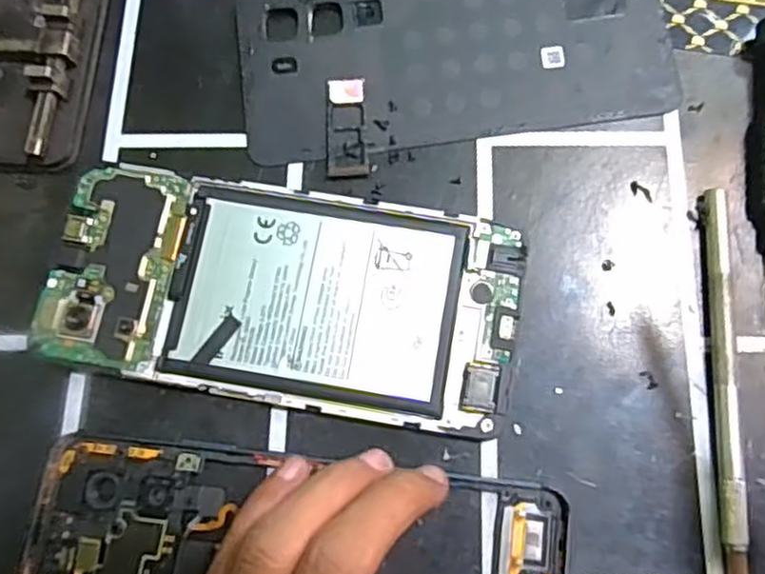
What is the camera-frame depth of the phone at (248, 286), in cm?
24.7
